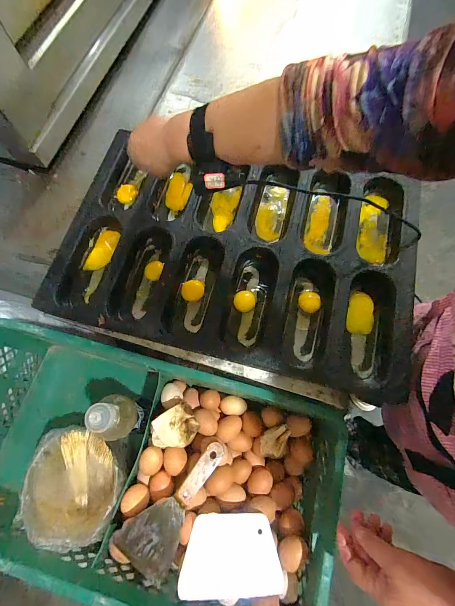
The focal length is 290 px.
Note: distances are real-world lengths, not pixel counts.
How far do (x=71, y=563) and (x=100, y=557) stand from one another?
4.1 cm

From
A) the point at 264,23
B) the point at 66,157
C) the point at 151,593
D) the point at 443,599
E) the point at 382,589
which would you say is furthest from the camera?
the point at 264,23

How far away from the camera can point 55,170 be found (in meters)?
0.65

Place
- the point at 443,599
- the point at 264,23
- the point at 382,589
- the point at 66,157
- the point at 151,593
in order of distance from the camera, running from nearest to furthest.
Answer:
the point at 443,599, the point at 382,589, the point at 151,593, the point at 66,157, the point at 264,23

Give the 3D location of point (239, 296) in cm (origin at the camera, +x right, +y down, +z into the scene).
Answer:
(2.1, -1.0, 50.0)

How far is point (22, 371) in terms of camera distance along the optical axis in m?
0.63

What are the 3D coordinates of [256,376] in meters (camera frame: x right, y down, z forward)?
(0.047, 0.119, 0.469)

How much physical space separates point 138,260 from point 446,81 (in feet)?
1.55

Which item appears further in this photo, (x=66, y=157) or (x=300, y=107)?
(x=66, y=157)

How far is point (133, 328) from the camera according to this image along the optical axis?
1.625 feet

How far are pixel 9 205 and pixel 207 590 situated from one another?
0.83 meters

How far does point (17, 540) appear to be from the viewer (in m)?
0.45

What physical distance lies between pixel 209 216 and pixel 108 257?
0.685 ft

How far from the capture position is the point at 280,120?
31.2cm

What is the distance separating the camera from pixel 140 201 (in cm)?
56.8

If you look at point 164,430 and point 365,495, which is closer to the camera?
point 164,430

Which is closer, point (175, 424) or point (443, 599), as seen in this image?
point (443, 599)

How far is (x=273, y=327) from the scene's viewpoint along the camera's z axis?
483mm

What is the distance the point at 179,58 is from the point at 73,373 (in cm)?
84.7

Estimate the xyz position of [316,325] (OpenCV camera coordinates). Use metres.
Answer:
(0.149, 0.037, 0.483)

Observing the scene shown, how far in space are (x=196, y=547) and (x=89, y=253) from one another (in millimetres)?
515

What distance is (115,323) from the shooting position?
1.628ft

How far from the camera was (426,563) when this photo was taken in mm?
305
